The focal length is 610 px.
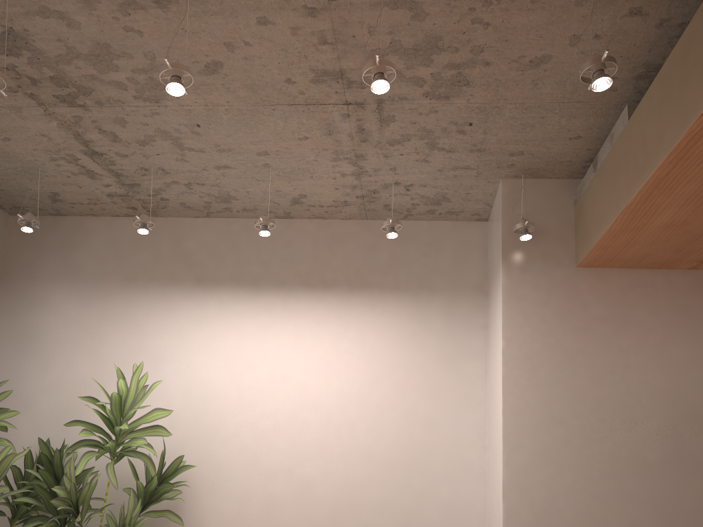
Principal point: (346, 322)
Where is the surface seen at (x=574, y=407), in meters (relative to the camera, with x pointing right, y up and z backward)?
(1.35, -0.51, -3.60)

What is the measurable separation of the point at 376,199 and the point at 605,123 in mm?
1640

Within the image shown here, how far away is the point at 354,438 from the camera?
4396mm

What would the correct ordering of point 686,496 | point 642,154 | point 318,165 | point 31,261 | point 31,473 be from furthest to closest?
point 31,261 → point 31,473 → point 318,165 → point 686,496 → point 642,154

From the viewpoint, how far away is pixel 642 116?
273cm

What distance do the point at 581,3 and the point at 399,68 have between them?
0.85 meters

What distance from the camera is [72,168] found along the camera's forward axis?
4.20 metres

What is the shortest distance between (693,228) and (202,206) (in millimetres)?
3336

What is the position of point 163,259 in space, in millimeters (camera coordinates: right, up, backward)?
(-1484, 511, -4887)

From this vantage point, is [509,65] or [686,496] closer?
[509,65]

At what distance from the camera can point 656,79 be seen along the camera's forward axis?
2580mm

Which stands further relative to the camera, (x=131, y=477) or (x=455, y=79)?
(x=131, y=477)

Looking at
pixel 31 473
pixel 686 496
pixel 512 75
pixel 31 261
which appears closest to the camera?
pixel 512 75

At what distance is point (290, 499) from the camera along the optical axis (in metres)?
4.34

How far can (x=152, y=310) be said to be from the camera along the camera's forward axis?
4.79 m

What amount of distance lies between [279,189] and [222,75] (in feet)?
4.27

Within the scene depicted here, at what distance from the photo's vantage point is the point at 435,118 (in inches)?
132

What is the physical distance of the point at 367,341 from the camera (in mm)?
4554

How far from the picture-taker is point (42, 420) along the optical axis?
4.67m

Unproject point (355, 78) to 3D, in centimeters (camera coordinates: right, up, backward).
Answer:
(5, 123, -305)

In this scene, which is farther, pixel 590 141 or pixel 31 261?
pixel 31 261

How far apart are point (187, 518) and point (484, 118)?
3.34 meters

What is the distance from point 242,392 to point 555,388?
2.24m
